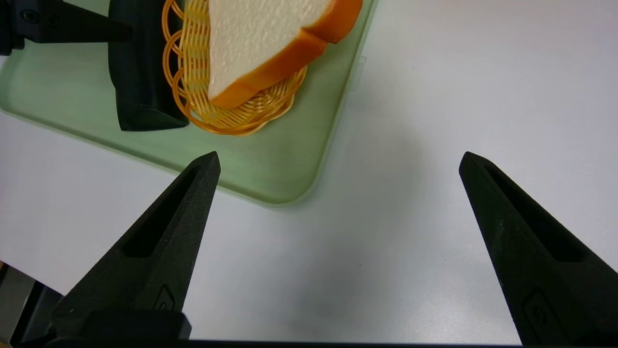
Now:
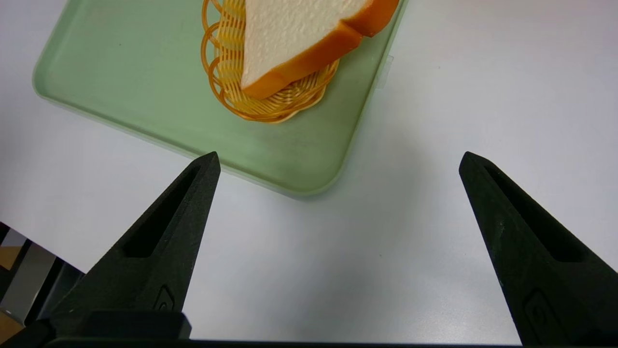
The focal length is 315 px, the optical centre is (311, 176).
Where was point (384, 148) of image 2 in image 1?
[360, 154]
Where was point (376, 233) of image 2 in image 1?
[355, 242]
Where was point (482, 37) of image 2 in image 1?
[455, 34]
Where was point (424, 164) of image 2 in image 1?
[401, 169]
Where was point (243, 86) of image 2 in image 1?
[210, 97]
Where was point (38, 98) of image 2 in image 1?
[4, 115]
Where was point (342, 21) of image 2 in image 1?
[303, 29]
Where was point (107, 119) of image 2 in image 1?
[76, 134]
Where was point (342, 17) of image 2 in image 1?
[302, 25]
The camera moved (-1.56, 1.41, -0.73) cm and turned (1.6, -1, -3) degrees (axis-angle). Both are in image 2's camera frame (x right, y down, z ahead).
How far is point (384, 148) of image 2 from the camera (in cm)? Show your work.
Same point in image 1: (360, 154)
Lens distortion: small
Corrected for the turn = (360, 154) rotated by (-1.6, 1, 3) degrees = (366, 166)
Disparity in x = 366 − 384 = -18 px
Pixels from centre = 366 − 311 = 55 px
Depth = (focal length × move right − pixels from centre × move ahead) / disparity = (315 × (-1.56) − 55 × (-0.73)) / (-18) = (-491.4 − (-40.15)) / (-18) = -451.25 / (-18) = 25.1 cm
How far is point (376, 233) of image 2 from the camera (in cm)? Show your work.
Same point in image 1: (355, 242)
Lens distortion: small
Corrected for the turn = (355, 242) rotated by (-1.6, 1, 3) degrees = (357, 254)
Disparity in y = 254 − 233 = 21 px
Pixels from centre = 254 − 176 = 78 px
Depth = (focal length × move down − pixels from centre × move ahead) / disparity = (315 × 1.41 − 78 × (-0.73)) / 21 = (444.15 − (-56.94)) / 21 = 501.09 / 21 = 23.9 cm
